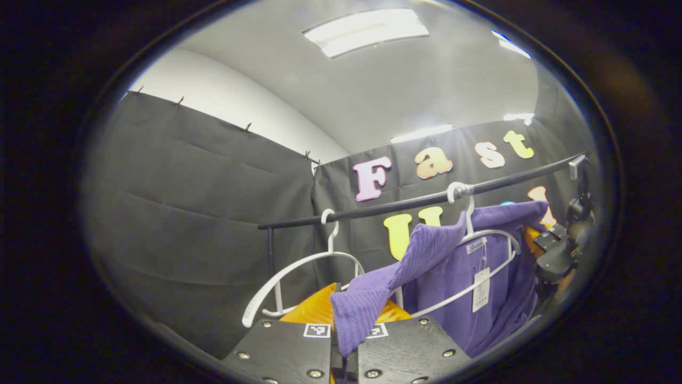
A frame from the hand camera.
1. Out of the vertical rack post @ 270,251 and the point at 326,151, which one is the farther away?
The point at 326,151.
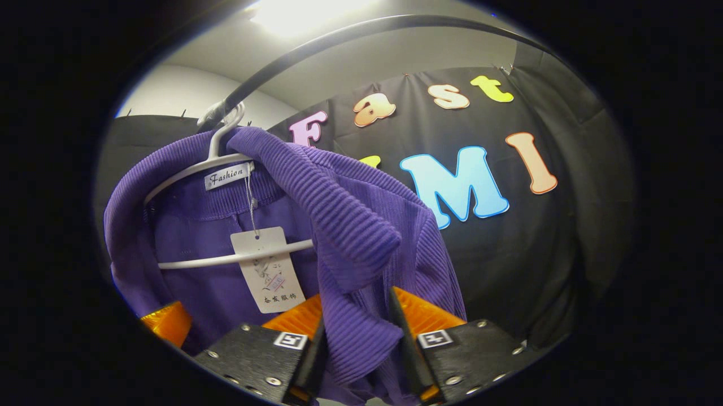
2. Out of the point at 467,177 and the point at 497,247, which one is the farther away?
The point at 467,177.
